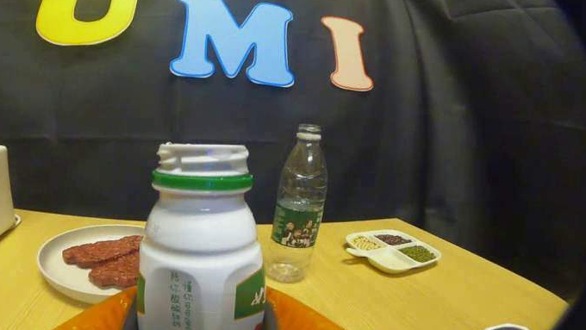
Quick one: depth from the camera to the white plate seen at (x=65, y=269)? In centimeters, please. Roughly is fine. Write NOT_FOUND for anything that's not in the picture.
20 centimeters
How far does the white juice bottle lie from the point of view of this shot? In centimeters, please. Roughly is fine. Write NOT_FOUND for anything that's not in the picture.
8 centimeters
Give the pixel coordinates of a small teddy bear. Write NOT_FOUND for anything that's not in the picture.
NOT_FOUND
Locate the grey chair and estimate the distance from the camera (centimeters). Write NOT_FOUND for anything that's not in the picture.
NOT_FOUND
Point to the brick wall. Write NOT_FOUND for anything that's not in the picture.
NOT_FOUND
